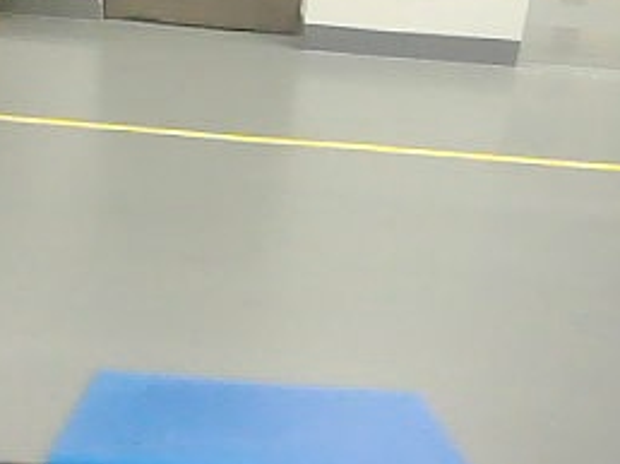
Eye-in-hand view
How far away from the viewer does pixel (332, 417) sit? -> 10 centimetres
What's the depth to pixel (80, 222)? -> 284 centimetres
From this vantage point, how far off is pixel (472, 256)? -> 290 centimetres
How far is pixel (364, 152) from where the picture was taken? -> 361 centimetres
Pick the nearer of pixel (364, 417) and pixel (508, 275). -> pixel (364, 417)
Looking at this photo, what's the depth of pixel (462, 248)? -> 295 centimetres
